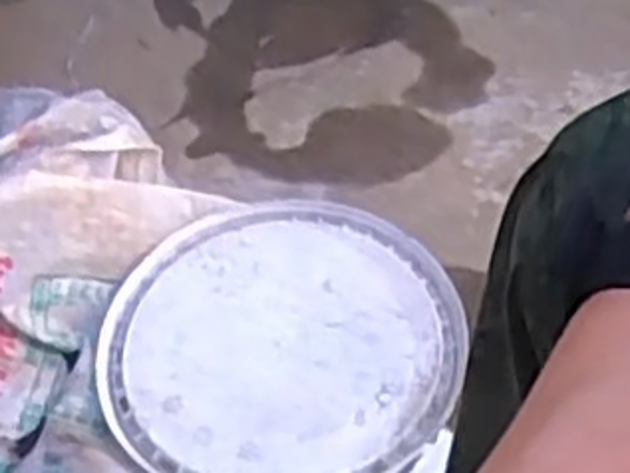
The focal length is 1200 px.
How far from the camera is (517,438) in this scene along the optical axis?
0.245 metres

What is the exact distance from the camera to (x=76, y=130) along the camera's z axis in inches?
36.71

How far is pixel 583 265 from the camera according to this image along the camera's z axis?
0.272 metres

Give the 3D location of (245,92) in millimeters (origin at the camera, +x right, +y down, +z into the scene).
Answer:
(-62, -128, 1061)

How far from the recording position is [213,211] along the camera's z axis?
37.05 inches

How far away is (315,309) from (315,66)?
0.287m

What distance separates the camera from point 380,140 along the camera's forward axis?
1.014 meters

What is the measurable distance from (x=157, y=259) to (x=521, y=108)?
345 mm

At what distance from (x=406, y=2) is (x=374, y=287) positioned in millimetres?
348

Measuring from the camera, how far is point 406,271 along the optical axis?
897 millimetres

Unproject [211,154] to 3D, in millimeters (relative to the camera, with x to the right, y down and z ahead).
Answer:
(-87, -70, 1012)

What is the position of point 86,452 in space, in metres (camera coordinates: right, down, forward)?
(-0.152, 0.143, 0.811)

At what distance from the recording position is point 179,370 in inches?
33.69

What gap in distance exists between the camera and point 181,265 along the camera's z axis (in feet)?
3.014

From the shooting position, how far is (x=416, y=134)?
3.356ft

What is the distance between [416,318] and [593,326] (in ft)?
2.022

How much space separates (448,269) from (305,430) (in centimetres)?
17.4

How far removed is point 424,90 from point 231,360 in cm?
33.0

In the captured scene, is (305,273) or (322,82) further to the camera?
(322,82)
